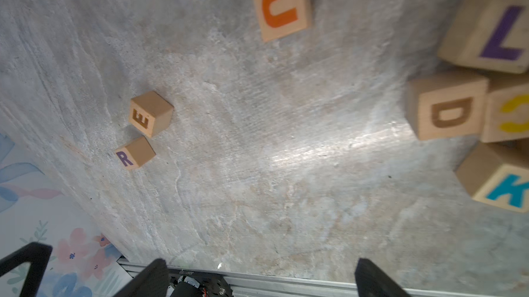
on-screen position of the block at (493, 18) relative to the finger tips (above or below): above
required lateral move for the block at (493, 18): right
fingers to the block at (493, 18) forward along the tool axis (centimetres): 4.7
